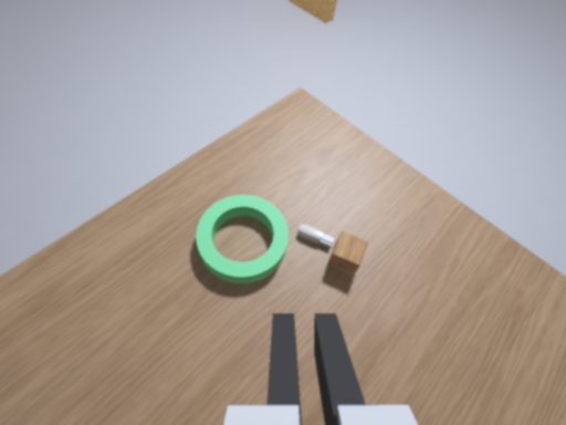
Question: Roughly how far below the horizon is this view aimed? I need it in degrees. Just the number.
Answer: 59

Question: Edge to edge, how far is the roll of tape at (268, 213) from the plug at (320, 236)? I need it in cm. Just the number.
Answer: 1.5

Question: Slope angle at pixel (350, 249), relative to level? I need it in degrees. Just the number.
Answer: 0

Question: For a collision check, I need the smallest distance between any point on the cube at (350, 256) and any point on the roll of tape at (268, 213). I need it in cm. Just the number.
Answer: 5.4

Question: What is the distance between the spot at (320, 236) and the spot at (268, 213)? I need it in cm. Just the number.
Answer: 7.2

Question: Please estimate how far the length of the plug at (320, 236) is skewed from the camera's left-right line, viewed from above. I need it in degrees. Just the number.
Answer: 24

